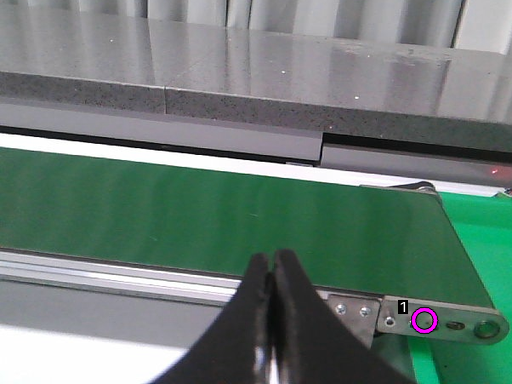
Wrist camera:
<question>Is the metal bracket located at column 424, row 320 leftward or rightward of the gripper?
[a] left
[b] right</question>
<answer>b</answer>
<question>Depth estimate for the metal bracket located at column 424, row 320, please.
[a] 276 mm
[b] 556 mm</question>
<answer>a</answer>
